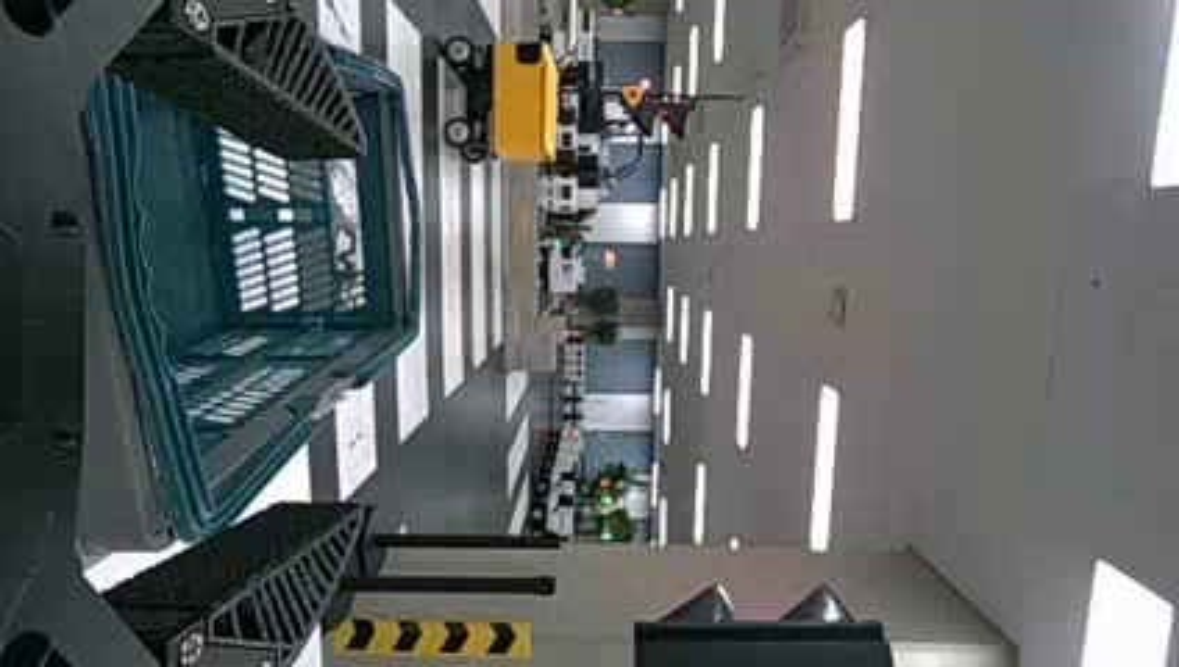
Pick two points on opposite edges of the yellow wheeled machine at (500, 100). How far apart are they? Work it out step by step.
True size ≈ 72.0 cm
Opposite edges: (500, 45), (500, 159)
Size in the image = 159 - 45 = 114 px
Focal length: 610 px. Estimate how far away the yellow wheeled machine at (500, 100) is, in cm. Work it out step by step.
Depth = focal length · true size / size in the image = 610 · 72.0 / 114 = 385.3 cm
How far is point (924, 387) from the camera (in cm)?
303.4
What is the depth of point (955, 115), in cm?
281.4
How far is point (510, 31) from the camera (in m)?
6.18
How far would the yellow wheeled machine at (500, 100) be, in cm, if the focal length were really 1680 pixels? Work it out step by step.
Depth = focal length · true size / size in the image = 1680 · 72.0 / 114 = 1061.1 cm
